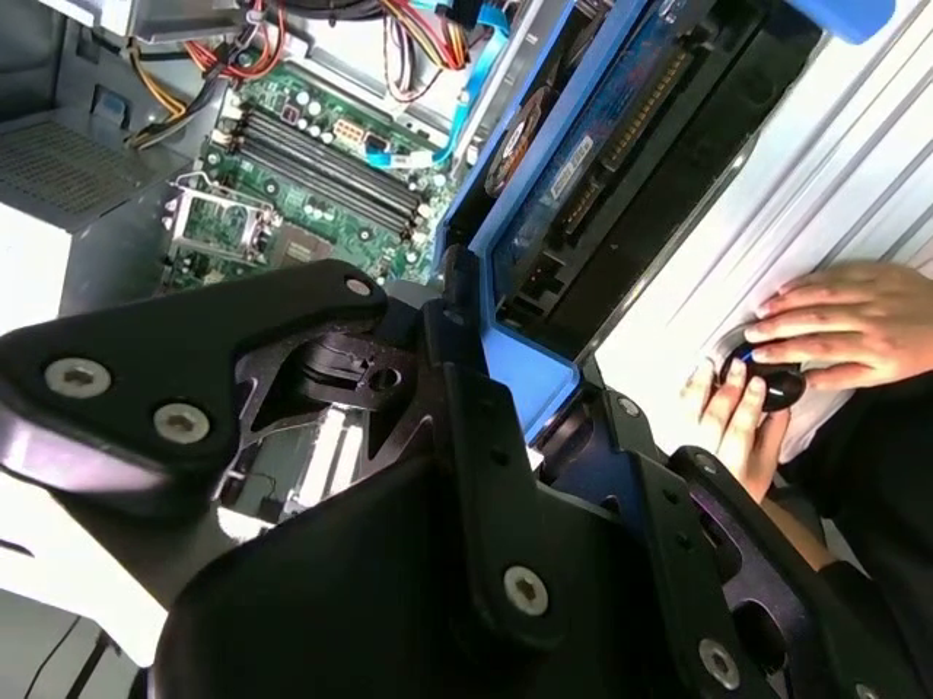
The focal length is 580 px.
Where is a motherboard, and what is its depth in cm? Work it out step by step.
Pixel: (286, 192)
Opposite edges: (179, 178), (449, 170)
Apparent size = sqrt((449 - 179)^2 + (178 - 170)^2) = 270 px
True size: about 19.1 cm
Depth = focal length * true size / apparent size = 580 * 19.1 / 270 = 41.0 cm
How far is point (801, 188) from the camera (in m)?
0.433
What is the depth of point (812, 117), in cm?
40.7
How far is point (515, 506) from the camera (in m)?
0.076
